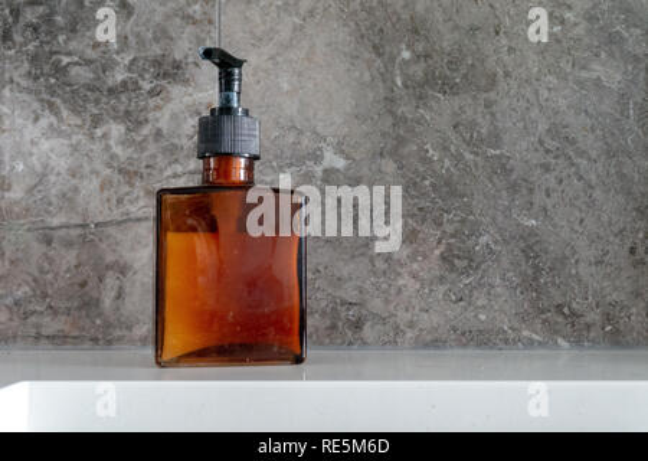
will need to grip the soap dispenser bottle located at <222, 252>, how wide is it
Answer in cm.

7.6 centimeters

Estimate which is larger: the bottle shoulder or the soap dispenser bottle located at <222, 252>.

The soap dispenser bottle

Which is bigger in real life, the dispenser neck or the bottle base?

The bottle base

